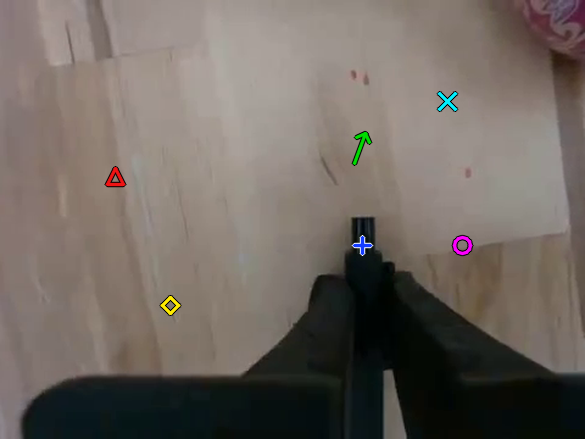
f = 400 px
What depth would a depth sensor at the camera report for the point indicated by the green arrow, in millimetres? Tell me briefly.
About 87 millimetres.

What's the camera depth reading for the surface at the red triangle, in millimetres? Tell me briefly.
93 millimetres or so.

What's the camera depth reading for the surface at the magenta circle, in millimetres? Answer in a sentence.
The camera is 88 millimetres from the surface at the magenta circle.

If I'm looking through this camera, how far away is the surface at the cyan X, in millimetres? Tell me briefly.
84 millimetres from the camera.

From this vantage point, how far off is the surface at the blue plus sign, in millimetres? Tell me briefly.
Around 89 millimetres.

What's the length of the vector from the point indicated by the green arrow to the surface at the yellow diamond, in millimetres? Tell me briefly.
Close to 60 millimetres.

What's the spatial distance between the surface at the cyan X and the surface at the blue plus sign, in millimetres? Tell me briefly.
About 37 millimetres apart.

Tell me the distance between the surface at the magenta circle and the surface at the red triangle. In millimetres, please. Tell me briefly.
Roughly 81 millimetres in a straight line.

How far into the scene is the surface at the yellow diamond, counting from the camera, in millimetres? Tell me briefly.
Somewhere near 96 millimetres.

